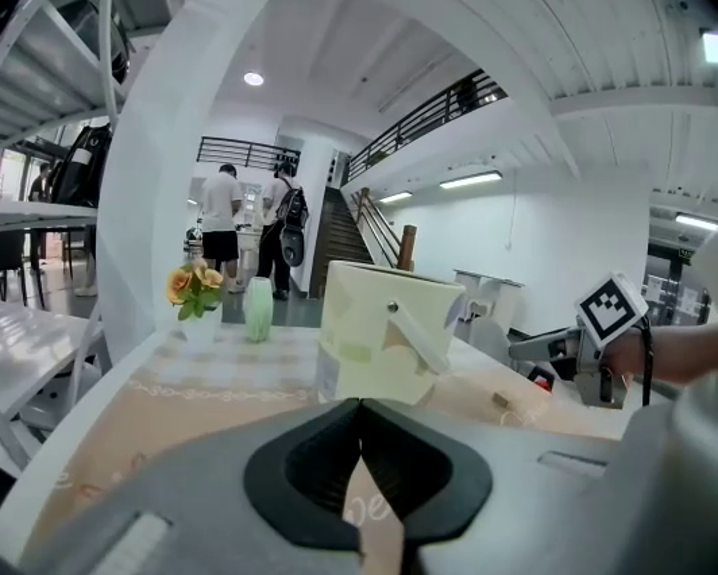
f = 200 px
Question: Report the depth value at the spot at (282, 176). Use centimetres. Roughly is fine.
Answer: 224 cm.

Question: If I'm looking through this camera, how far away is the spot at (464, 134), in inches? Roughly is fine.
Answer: 89 in.

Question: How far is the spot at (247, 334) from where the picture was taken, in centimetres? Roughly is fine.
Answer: 38 cm.

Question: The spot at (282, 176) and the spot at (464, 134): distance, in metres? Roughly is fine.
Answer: 2.46 m.

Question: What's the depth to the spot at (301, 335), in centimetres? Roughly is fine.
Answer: 44 cm.

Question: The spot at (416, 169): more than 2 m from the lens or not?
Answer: Yep.

